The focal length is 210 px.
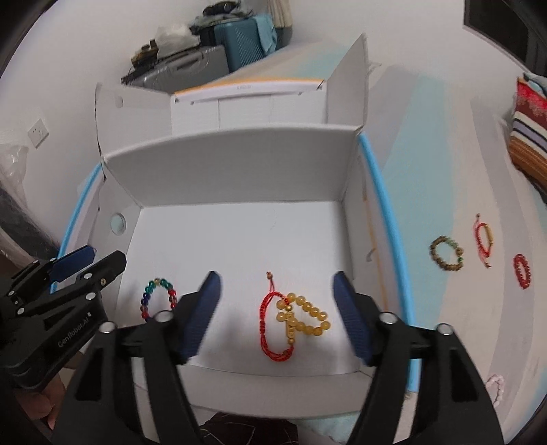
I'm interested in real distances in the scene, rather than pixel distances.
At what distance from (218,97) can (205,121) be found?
59 millimetres

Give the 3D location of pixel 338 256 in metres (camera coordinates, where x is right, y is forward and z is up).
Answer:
(0.070, 0.242, -0.040)

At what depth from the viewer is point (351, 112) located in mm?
216

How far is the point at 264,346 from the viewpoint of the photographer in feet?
0.631

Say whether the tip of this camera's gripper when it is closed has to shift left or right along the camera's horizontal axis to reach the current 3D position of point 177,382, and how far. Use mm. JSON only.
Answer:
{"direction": "left", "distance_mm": 31}

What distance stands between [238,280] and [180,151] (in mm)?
164

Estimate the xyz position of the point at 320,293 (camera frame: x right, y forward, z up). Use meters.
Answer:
(0.045, 0.220, -0.078)

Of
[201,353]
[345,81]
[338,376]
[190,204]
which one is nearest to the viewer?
[338,376]

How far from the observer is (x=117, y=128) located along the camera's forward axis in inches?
8.84

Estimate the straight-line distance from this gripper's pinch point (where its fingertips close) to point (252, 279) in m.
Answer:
0.113

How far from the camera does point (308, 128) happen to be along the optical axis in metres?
0.191

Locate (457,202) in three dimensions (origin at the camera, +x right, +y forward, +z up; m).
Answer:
(0.326, 0.281, 0.037)

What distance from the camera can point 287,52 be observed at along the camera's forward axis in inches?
31.70

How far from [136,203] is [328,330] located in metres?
0.334

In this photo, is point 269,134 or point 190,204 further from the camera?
point 190,204

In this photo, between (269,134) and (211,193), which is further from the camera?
(211,193)

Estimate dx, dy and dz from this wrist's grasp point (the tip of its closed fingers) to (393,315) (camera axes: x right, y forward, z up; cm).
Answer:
(4.7, -5.6, -0.2)

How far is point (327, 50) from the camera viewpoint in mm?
790

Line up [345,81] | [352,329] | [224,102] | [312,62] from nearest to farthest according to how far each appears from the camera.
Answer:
[352,329], [345,81], [224,102], [312,62]

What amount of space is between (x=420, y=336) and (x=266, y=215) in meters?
0.235

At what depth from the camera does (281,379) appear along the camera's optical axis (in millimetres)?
168

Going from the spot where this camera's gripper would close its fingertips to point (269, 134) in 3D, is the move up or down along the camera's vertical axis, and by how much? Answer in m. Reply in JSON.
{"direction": "up", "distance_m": 0.125}

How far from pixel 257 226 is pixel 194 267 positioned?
97 millimetres

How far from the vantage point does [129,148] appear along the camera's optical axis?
0.202 m

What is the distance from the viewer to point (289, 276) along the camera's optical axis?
23.4 centimetres

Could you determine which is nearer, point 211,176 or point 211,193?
point 211,176

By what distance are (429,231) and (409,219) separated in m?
0.038
